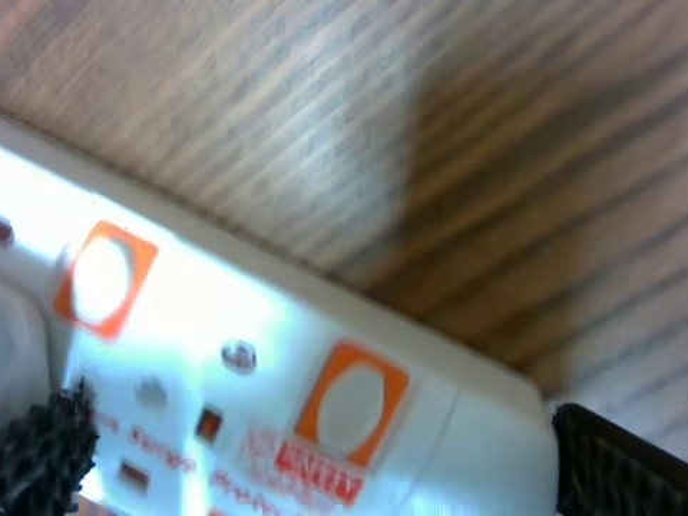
The camera sees the switch at pixel (x=353, y=404) at a depth of 8.5 cm.
Measured point to point, the switch at pixel (x=353, y=404) and the socket at pixel (x=202, y=323) are 3.2 cm apart.
From the surface at (x=622, y=486) to the surface at (x=479, y=376) it is 2.8 cm.
From the viewpoint of this photo, the surface at (x=129, y=360) is 8.7 cm away.
